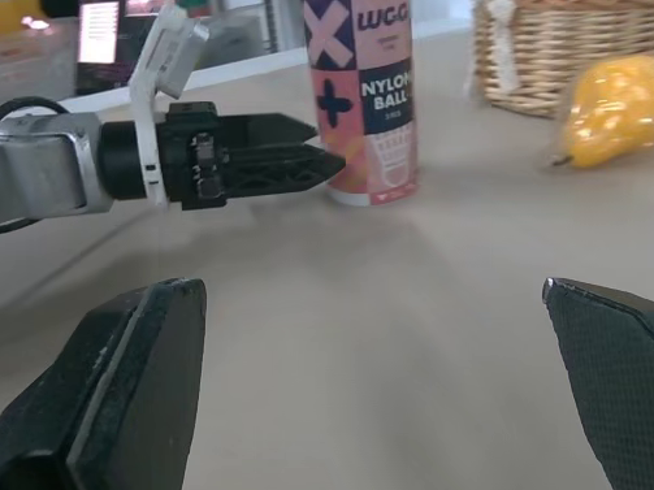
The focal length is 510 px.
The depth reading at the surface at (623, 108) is 32.6 cm.
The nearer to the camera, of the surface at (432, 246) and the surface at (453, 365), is the surface at (453, 365).
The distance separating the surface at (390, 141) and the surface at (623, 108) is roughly 15.1 cm.
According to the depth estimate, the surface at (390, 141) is 32.9 cm from the camera.
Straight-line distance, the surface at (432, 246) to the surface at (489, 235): 3.4 cm.
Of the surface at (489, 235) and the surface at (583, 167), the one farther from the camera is the surface at (583, 167).
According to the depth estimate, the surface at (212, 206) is 31.1 cm from the camera.
